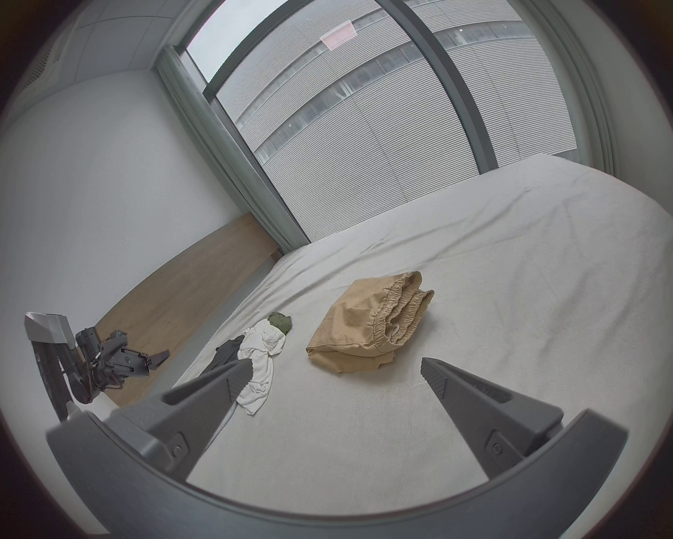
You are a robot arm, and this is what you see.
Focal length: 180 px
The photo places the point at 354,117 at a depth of 90.8 centimetres.
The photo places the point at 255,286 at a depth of 127.2 centimetres.
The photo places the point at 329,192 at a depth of 123.2 centimetres.
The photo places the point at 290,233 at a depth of 139.1 centimetres.
